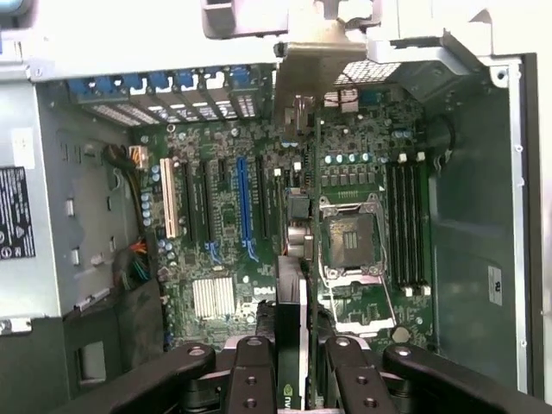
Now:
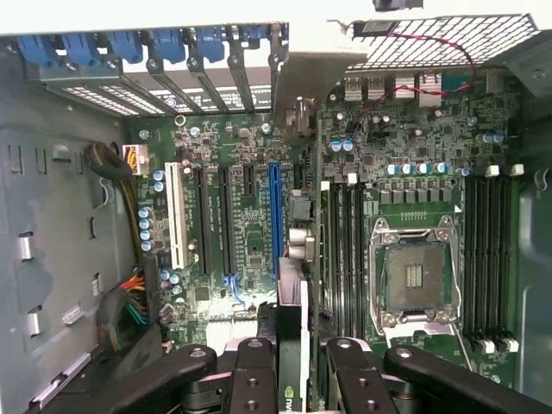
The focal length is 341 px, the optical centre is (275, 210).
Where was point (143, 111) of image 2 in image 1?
[143, 122]
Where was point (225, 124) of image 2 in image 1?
[204, 130]
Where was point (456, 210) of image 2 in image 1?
[380, 189]
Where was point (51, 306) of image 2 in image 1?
[84, 249]
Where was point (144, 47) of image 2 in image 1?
[144, 79]
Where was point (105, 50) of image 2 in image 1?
[119, 82]
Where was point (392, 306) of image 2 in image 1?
[335, 264]
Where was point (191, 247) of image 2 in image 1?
[180, 221]
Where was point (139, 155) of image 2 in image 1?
[141, 154]
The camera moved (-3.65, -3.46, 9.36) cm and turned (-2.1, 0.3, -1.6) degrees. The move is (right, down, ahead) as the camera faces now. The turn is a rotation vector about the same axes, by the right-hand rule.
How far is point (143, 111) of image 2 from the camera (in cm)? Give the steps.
Match in image 1: (143, 122)
Lens distortion: small
With the camera's turn undone = (143, 122) rotated by (2.1, -0.3, 1.6) degrees = (142, 105)
Shift in y = 105 - 111 = -6 px, too small to triangulate
Depth by eye ≈ 25.5 cm
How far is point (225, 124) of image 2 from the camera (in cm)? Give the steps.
Match in image 1: (204, 130)
Lens distortion: small
With the camera's turn undone = (204, 130) rotated by (2.1, -0.3, 1.6) degrees = (204, 115)
Shift in x = 204 - 225 = -21 px
Pixels from centre = 204 - 275 = -71 px
Depth = (focal length * move right - pixels from centre * move ahead) / shift = (341 * (-3.65) - (-71) * 9.36) / (-21) = (-1244.65 - (-664.56)) / (-21) = -580.09 / (-21) = 27.6 cm
